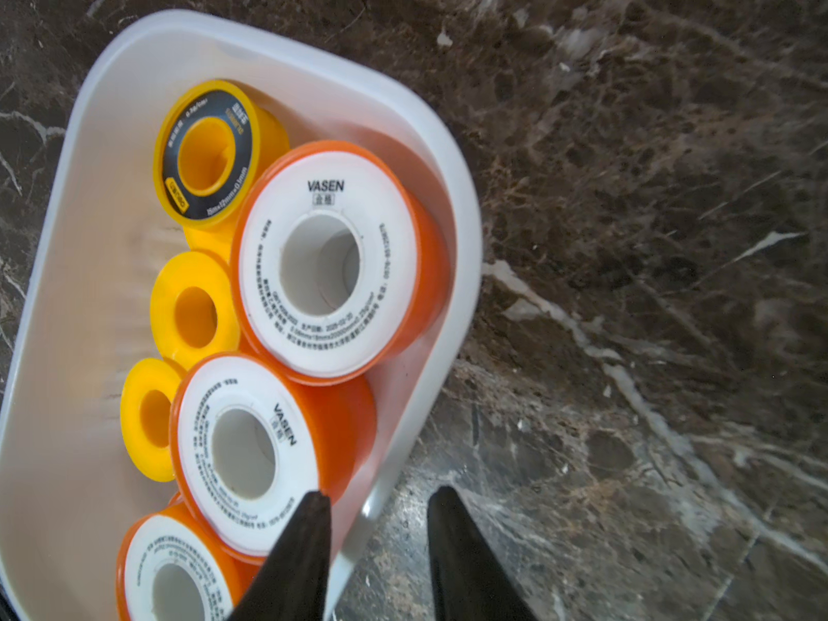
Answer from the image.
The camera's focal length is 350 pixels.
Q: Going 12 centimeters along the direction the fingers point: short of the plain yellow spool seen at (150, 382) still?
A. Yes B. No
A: B. No
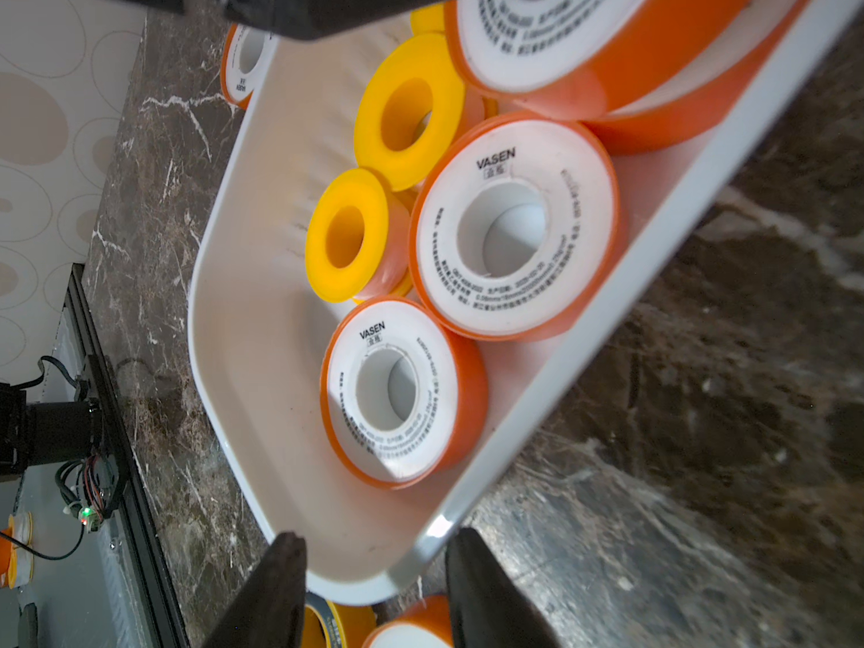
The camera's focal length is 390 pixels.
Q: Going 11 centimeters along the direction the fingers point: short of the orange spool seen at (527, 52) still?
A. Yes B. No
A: B. No
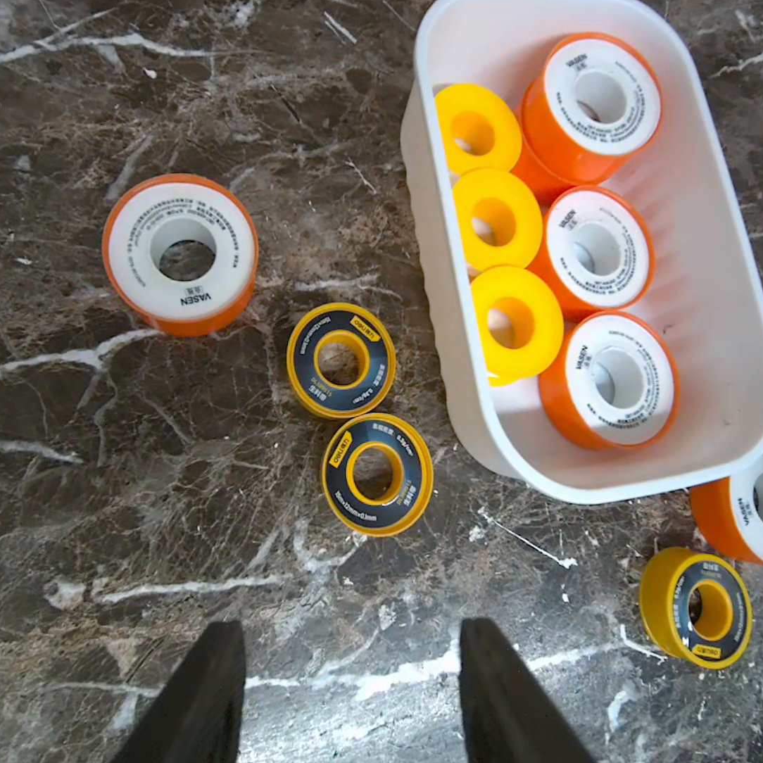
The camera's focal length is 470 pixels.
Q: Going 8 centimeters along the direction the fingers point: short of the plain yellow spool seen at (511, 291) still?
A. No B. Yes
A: B. Yes
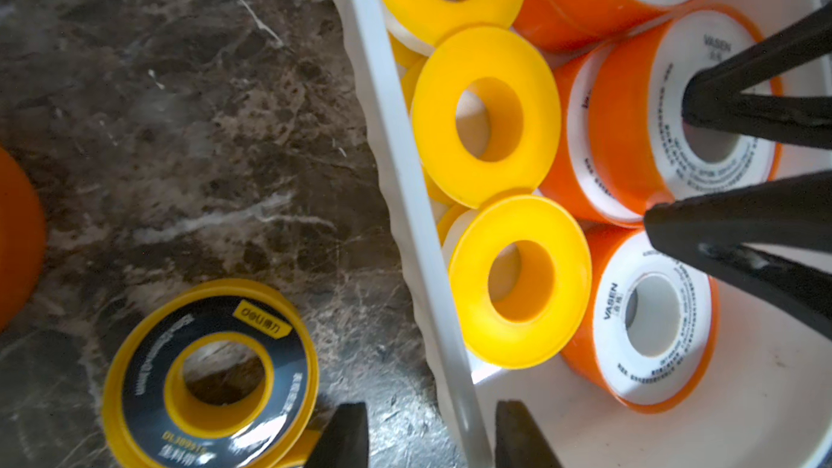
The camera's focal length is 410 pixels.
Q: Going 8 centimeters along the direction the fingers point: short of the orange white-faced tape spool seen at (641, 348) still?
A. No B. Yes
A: A. No
